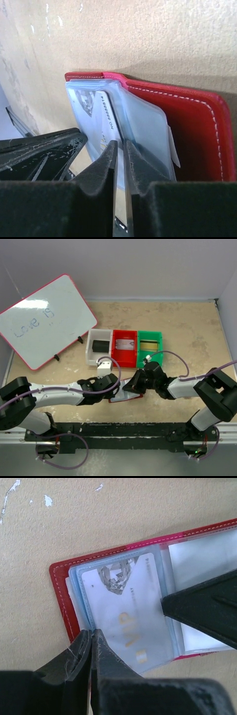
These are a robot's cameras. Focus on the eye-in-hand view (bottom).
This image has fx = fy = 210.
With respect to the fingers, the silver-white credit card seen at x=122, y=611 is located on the right.
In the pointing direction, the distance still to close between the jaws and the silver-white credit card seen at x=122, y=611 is 1.5 cm.
